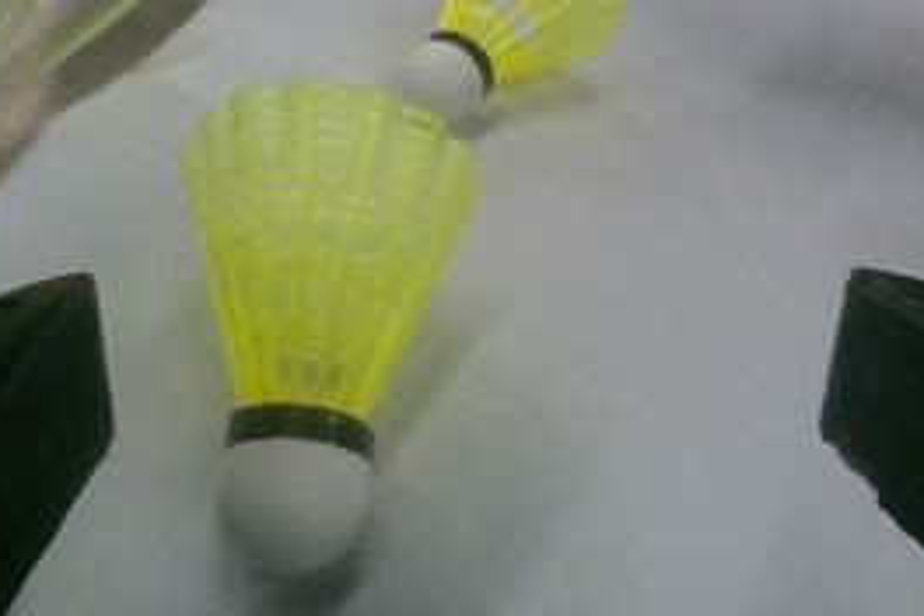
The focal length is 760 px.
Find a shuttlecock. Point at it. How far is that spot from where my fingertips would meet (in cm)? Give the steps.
Where the fingertips would meet: at (454, 303), depth ≈ 11.4 cm
Shuttlecock: at (330, 173), depth ≈ 13.9 cm
Ahead = object depth − fingertip depth = 13.9 − 11.4 = 2.5 cm
Right of the fingertips ≈ -2.0 cm
Down from the fingertips ≈ -2.2 cm
Distance = √(ahead² + right² + down²) = √(2.5² + (-2.0)² + (-2.2)²) = 3.9 cm
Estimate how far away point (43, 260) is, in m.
0.180
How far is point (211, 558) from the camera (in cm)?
13.6
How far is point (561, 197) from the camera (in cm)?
23.3
